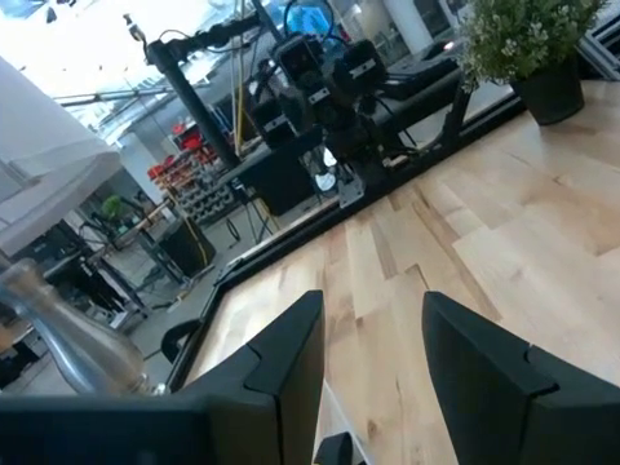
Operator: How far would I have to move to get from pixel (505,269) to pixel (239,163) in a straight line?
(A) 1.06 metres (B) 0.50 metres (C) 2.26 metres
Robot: (A) 1.06 metres
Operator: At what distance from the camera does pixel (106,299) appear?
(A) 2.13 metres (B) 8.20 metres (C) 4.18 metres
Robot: (C) 4.18 metres
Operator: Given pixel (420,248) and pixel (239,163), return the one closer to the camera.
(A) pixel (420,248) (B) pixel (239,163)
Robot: (A) pixel (420,248)
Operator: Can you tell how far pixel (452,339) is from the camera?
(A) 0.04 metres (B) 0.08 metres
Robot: (B) 0.08 metres
